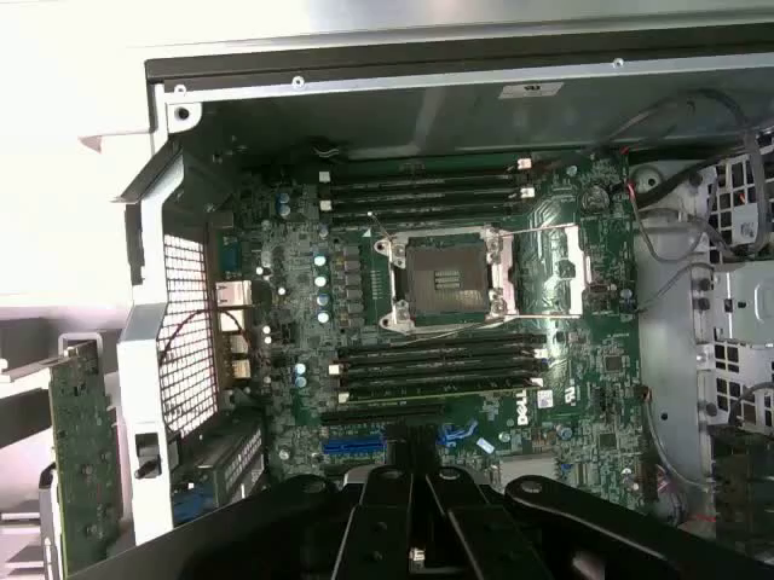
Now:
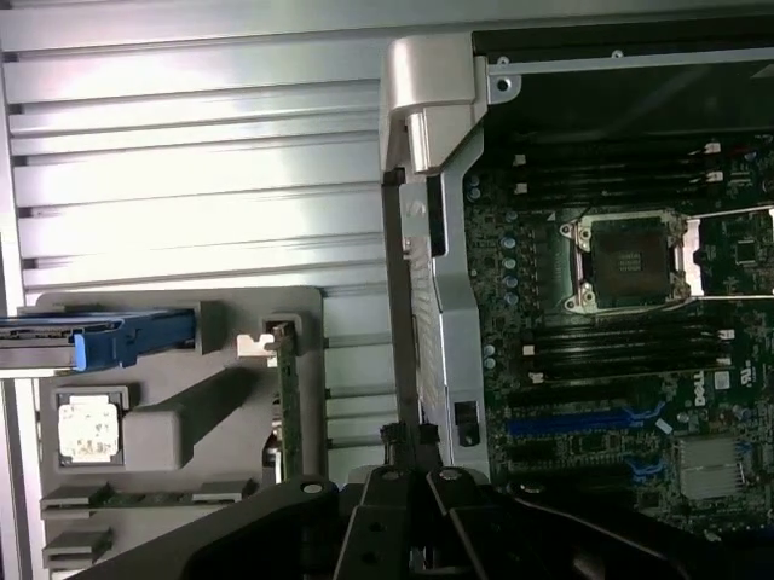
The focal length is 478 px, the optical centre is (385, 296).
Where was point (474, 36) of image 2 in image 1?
[148, 64]
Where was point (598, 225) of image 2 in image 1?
[415, 241]
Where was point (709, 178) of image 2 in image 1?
[522, 194]
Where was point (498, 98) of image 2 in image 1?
[178, 127]
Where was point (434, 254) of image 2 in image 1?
[134, 283]
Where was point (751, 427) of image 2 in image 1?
[576, 446]
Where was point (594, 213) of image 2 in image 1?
[411, 229]
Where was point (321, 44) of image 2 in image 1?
hidden
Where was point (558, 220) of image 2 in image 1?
[373, 237]
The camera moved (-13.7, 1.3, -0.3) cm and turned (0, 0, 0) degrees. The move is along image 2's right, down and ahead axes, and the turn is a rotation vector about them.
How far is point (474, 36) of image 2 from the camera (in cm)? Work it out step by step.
Same point in image 1: (148, 64)
Lens distortion: small
Corrected for the turn = (148, 64) rotated by (0, 0, 0) degrees = (148, 64)
Shift in x = 148 - 474 = -326 px
Pixels from centre = 148 - 385 = -237 px
Depth = (focal length * move right - pixels from centre * move ahead) / shift = (478 * (-13.7) - (-237) * (-0.3)) / (-326) = (-6548.6 - 71.1) / (-326) = -6619.7 / (-326) = 20.3 cm
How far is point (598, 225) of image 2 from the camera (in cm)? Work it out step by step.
Same point in image 1: (415, 241)
Lens distortion: small
Corrected for the turn = (415, 241) rotated by (0, 0, 0) degrees = (415, 241)
Shift in x = 415 - 598 = -183 px
Pixels from centre = 415 - 385 = 30 px
Depth = (focal length * move right - pixels from centre * move ahead) / shift = (478 * (-13.7) - 30 * (-0.3)) / (-183) = (-6548.6 - (-9)) / (-183) = -6539.6 / (-183) = 35.7 cm
